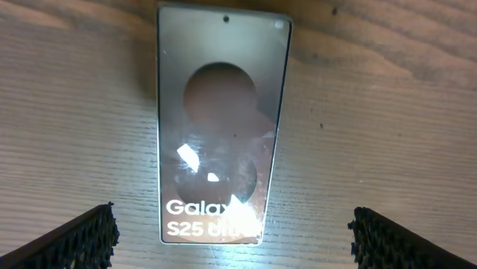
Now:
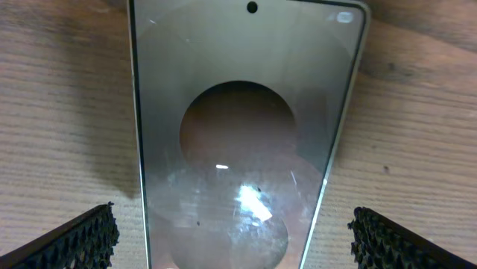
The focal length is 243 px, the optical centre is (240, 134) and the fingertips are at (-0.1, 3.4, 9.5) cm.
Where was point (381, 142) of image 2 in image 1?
[316, 106]
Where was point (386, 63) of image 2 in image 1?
[312, 54]
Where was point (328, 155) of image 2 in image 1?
[278, 111]
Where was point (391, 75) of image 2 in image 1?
[316, 61]
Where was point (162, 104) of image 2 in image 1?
[172, 77]
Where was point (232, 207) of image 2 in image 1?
[217, 149]
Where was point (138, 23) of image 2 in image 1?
[161, 30]
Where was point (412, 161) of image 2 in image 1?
[338, 120]
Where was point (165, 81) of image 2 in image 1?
[175, 63]
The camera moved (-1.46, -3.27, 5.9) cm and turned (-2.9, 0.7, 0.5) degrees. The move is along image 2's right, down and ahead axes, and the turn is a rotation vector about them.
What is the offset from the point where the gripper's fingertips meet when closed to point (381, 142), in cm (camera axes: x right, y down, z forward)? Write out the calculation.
Match in image 1: (316, 106)
Lens distortion: small
Corrected for the turn = (316, 106) rotated by (2.9, -0.7, -0.5) degrees = (313, 93)
Parallax in x = 313 - 381 = -68 px
Pixels from centre = 313 - 240 = 73 px
Depth = (focal length * move right - pixels from centre * move ahead) / parallax = (243 * (-1.46) - 73 * 5.9) / (-68) = (-354.78 - 430.7) / (-68) = -785.48 / (-68) = 11.6 cm
Right of the camera = (x - centre x) * depth / focal length = (381 - 240) * 11.6 / 243 = 6.7 cm
Down from the camera = (y - centre y) * depth / focal length = (142 - 134) * 11.6 / 243 = 0.4 cm
From the fingertips = (right, down, depth) - fingertips = (6.7, 0.4, 11.6) - (-0.1, 3.4, 9.5) = (6.8, -3.0, 2.1) cm
If I closed now, would that point be between the fingertips? no
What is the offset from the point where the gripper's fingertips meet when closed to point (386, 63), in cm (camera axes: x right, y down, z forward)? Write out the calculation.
Match in image 1: (312, 54)
Lens distortion: small
Corrected for the turn = (312, 54) rotated by (2.9, -0.7, -0.5) degrees = (309, 40)
Parallax in x = 309 - 386 = -77 px
Pixels from centre = 309 - 240 = 69 px
Depth = (focal length * move right - pixels from centre * move ahead) / parallax = (243 * (-1.46) - 69 * 5.9) / (-77) = (-354.78 - 407.1) / (-77) = -761.88 / (-77) = 9.9 cm
Right of the camera = (x - centre x) * depth / focal length = (386 - 240) * 9.9 / 243 = 5.9 cm
Down from the camera = (y - centre y) * depth / focal length = (63 - 134) * 9.9 / 243 = -2.9 cm
From the fingertips = (right, down, depth) - fingertips = (5.9, -2.9, 9.9) - (-0.1, 3.4, 9.5) = (6.0, -6.3, 0.4) cm
If I closed now, would that point be between the fingertips? no
